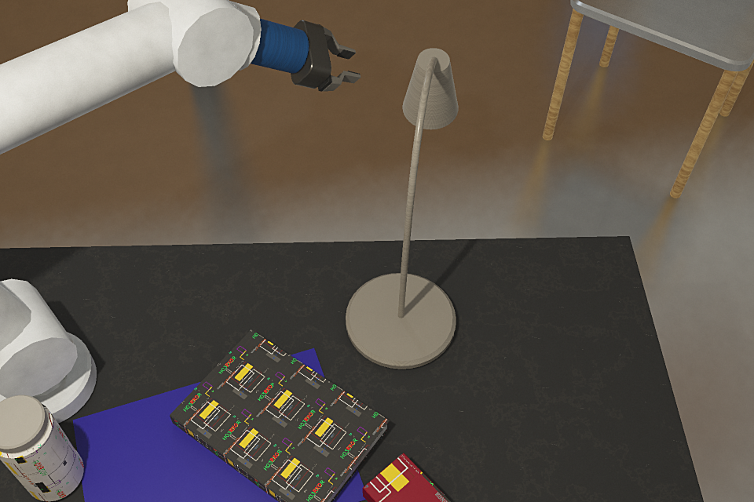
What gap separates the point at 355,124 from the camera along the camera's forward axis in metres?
2.346

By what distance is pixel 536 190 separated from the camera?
2200 mm

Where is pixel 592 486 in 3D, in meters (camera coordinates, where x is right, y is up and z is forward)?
(0.265, -0.290, 1.012)

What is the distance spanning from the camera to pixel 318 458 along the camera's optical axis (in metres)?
1.004

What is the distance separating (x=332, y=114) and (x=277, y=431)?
58.21 inches

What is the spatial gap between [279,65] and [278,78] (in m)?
1.496

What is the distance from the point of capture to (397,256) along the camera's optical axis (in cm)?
122.3

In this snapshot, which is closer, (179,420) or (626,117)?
(179,420)

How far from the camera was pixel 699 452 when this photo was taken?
175.5 cm

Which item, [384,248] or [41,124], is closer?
[41,124]

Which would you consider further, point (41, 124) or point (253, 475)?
point (253, 475)

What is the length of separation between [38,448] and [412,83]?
60.9 cm

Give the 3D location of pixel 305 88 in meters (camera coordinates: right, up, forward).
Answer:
(-0.210, 0.482, 2.436)

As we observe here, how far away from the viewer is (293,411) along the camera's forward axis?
1.041m

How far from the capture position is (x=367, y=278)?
3.929 feet

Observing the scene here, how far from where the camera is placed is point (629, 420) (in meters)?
1.067

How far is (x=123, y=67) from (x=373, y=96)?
1609 millimetres

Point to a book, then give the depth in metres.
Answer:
[280,423], 1.031 metres
